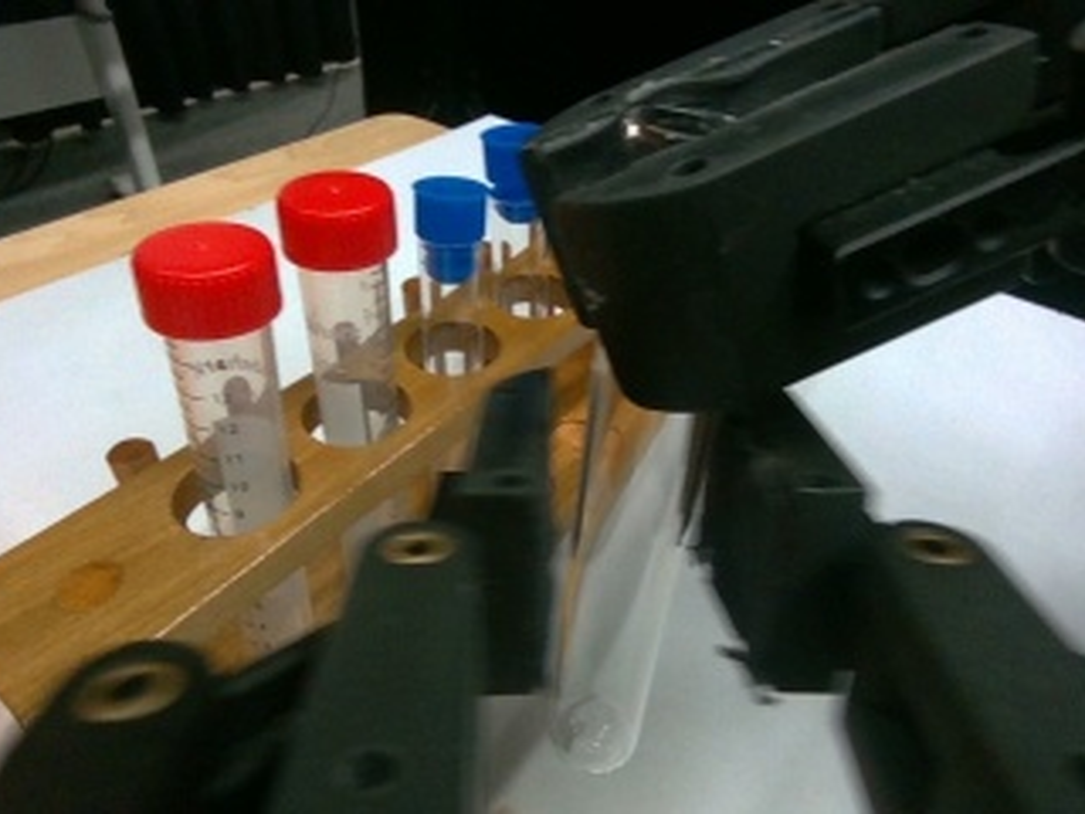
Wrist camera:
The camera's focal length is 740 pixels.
the blue cap located at (449, 198) size along longest axis: 22 millimeters.
camera range to the wooden tube rack located at (116, 581): 120 millimeters.
the blue cap located at (449, 198) width: 14 millimeters.
